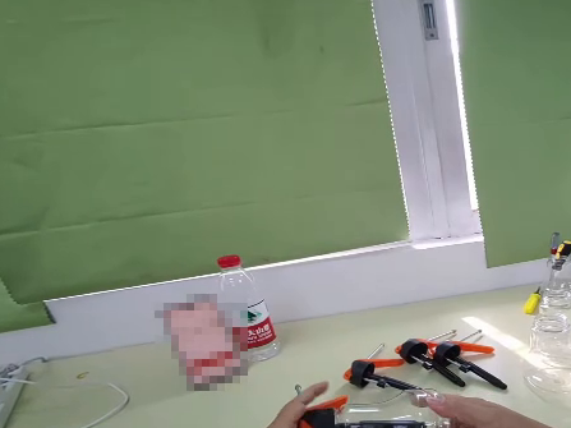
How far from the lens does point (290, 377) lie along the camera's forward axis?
0.605m

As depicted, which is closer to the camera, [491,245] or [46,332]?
[491,245]

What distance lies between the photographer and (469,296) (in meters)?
0.779

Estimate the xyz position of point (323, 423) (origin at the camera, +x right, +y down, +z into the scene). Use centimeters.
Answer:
(3.2, 24.6, 34.6)

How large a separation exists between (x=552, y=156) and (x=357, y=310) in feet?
1.824

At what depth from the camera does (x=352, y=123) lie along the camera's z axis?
72.3 centimetres

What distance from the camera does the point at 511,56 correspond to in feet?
2.166

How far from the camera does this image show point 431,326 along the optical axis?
66.2 centimetres

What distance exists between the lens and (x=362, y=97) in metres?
0.704

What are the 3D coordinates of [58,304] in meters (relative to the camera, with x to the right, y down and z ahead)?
(-0.392, 0.221, 0.849)

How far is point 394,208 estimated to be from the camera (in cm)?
76.1

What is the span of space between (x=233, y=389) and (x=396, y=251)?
0.421 meters

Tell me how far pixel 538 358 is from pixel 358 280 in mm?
379

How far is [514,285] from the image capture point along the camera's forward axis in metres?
0.765

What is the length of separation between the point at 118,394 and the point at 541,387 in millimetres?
607

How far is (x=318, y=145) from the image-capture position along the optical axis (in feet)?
2.392

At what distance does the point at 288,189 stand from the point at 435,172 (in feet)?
0.995

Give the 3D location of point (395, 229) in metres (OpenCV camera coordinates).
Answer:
(0.215, 0.039, 0.778)

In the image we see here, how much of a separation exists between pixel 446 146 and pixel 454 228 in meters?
0.227
